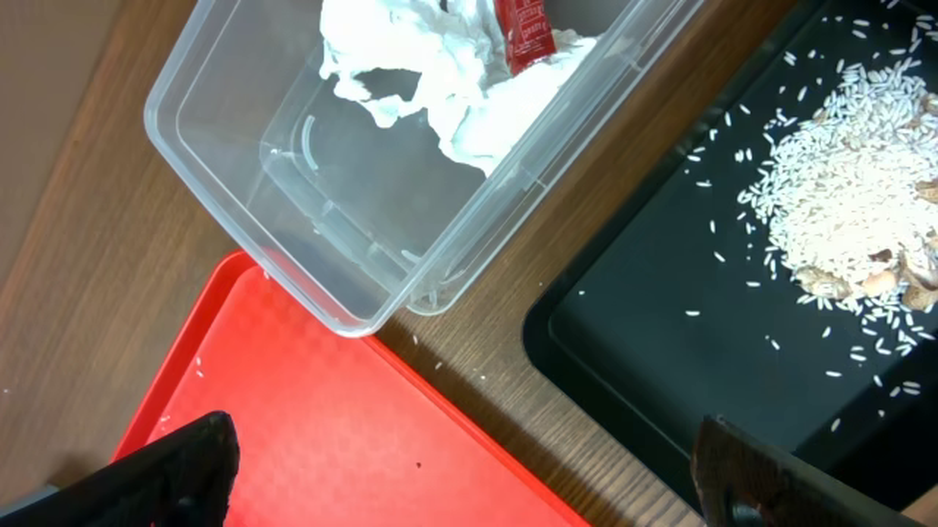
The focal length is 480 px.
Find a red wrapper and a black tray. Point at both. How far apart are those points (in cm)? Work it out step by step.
Red wrapper: pixel (525, 35), depth: about 25.5 cm
Black tray: pixel (655, 368), depth: about 27.9 cm
Gap in the image plane: about 20.1 cm
Depth gap = 27.9 - 25.5 = 2.4 cm
Distance = sqrt(gap in the image plane^2 + depth gap^2) = sqrt(20.1^2 + 2.4^2) = 20.2 cm
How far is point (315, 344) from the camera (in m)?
0.35
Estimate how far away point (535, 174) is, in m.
0.29
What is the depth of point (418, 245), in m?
0.32
